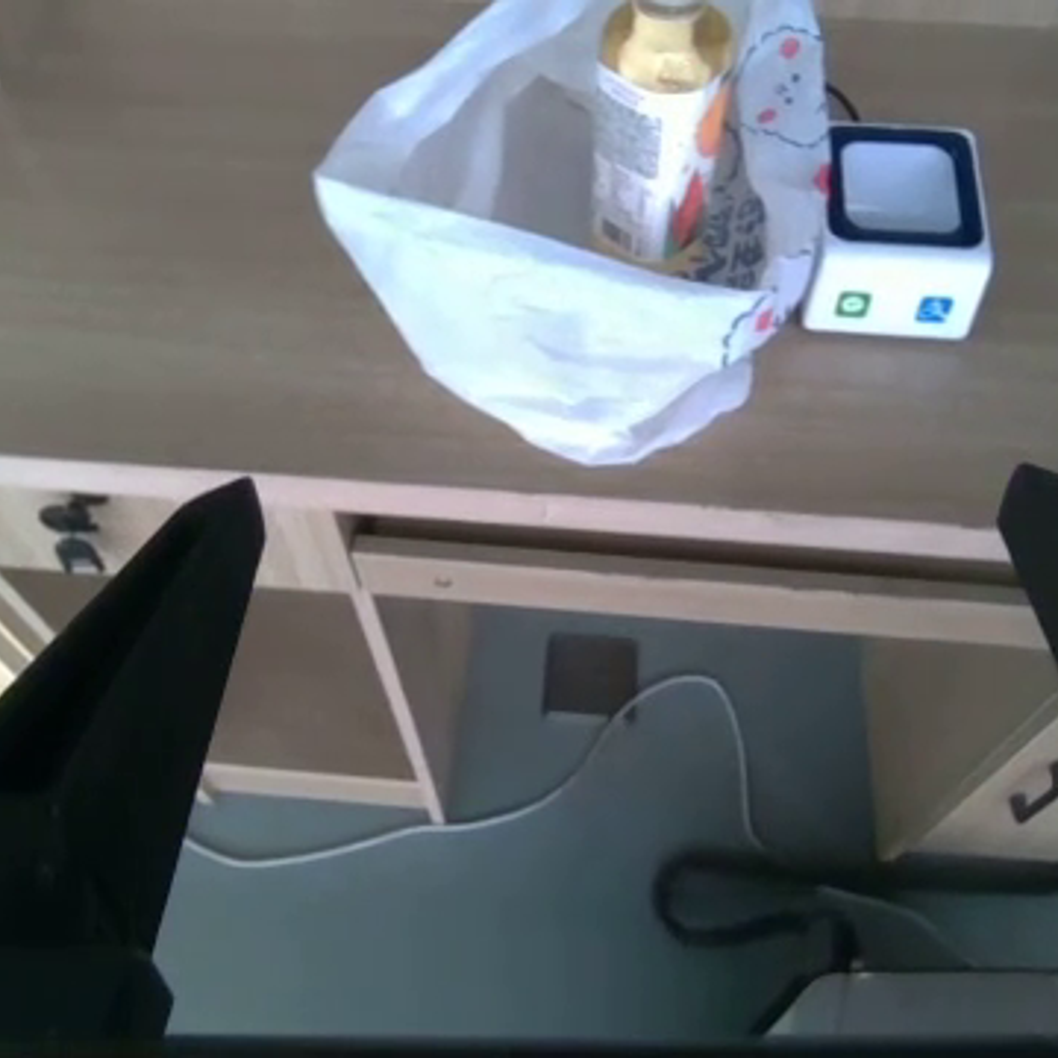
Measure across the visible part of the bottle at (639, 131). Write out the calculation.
True size ≈ 6.8 cm
Edges: (594, 126), (720, 140)
Apparent size = √((720 − 594)² + (140 − 126)²) = 127 px
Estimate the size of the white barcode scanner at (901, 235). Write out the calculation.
True size ≈ 12.1 cm
Edges: (894, 333), (910, 128)
Apparent size = √((910 − 894)² + (333 − 128)²) = 206 px
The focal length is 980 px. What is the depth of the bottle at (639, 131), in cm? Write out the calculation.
Distance from the camera = focal length × true size ÷ apparent size = 980 × 6.8 ÷ 127 = 52.5 cm
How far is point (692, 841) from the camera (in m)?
1.114
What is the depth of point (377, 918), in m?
1.074
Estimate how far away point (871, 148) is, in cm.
55.4
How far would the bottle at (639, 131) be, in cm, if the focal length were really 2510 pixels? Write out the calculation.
Distance from the camera = focal length × true size ÷ apparent size = 2510 × 6.8 ÷ 127 = 134.4 cm
